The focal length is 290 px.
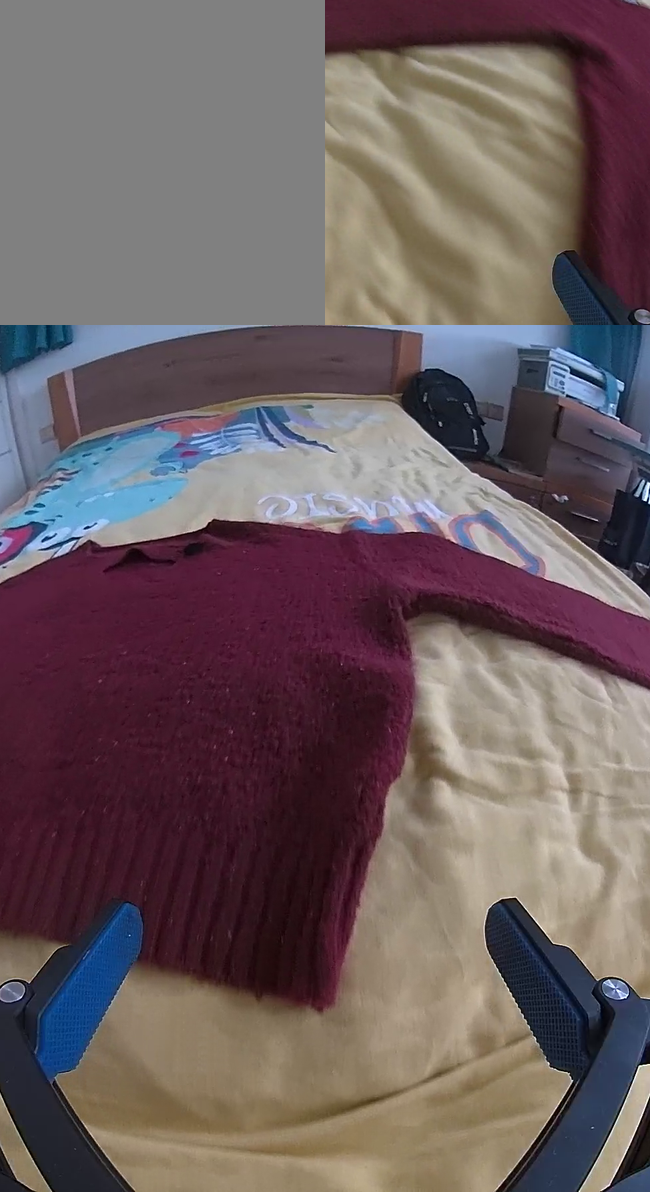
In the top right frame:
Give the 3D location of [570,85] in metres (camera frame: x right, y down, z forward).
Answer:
(0.056, -0.050, 0.185)

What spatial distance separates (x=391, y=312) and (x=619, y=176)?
0.414 feet

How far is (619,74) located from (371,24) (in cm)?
18.8

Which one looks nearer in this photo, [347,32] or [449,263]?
[449,263]

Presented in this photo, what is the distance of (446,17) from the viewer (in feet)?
0.675

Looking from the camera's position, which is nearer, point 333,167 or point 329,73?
point 333,167

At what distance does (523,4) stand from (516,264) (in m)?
0.205

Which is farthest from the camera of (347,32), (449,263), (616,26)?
(616,26)

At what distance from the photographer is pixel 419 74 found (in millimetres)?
176

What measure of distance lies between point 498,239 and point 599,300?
2.58 inches

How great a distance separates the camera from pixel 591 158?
15.4cm

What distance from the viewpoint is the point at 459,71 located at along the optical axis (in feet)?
0.588

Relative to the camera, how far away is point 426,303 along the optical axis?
11.4 cm

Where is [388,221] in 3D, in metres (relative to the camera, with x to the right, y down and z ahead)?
(-0.046, 0.028, 0.130)

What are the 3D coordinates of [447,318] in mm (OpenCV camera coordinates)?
(-14, 67, 113)

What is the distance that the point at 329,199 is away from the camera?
131mm

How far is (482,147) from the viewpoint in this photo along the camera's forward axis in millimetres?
152

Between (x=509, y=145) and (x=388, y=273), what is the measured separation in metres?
0.087

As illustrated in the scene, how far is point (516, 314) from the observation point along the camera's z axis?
0.117 metres

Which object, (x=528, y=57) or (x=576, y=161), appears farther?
(x=528, y=57)

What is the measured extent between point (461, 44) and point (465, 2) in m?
0.059

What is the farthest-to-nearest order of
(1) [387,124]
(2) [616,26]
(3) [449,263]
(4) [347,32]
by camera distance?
1. (2) [616,26]
2. (4) [347,32]
3. (1) [387,124]
4. (3) [449,263]

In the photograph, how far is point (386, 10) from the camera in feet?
0.680
